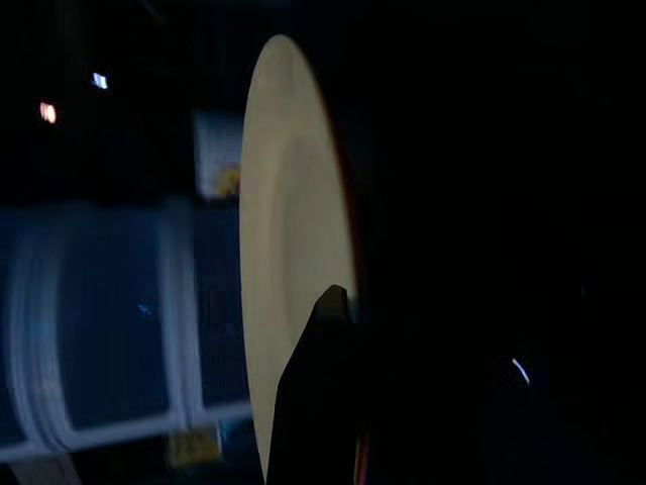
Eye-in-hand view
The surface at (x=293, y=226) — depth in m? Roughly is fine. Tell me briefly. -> I'd say 0.21 m.
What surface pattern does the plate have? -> plain, no visible pattern
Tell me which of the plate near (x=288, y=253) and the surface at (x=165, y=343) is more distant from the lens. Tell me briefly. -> I think the surface at (x=165, y=343).
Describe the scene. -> A pale, cream-coloured plate is seen at a steep angle in a very dark room, with a dark gripper finger in front of its lower part. On the left are blurry bluish panels with lighter frames and a couple of small glowing lights. The right side is almost entirely black apart from a small bright glint.
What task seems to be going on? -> handling a plate
